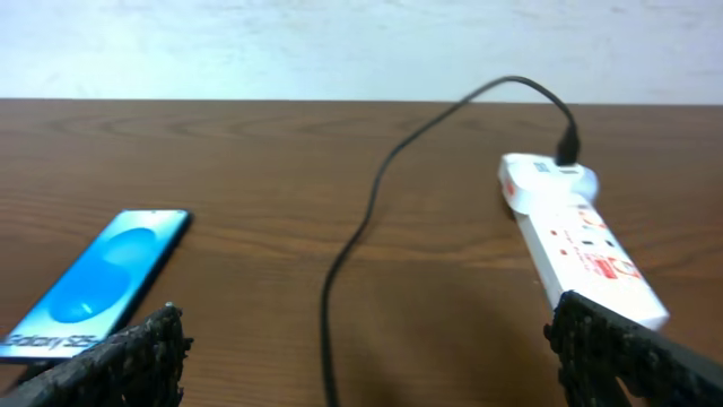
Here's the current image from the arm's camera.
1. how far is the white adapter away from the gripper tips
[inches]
roughly 9.5 inches
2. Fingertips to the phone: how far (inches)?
That's about 10.7 inches.
